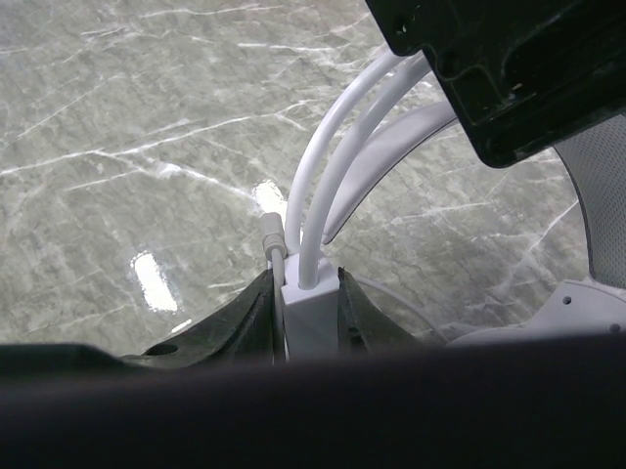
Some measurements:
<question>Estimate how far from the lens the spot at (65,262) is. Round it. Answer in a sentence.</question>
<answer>Measured from the camera, the spot at (65,262) is 27 centimetres away.</answer>
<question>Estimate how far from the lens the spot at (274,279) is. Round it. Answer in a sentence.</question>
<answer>Measured from the camera, the spot at (274,279) is 13 centimetres away.</answer>
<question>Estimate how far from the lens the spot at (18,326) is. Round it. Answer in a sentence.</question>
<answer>Measured from the camera, the spot at (18,326) is 26 centimetres away.</answer>
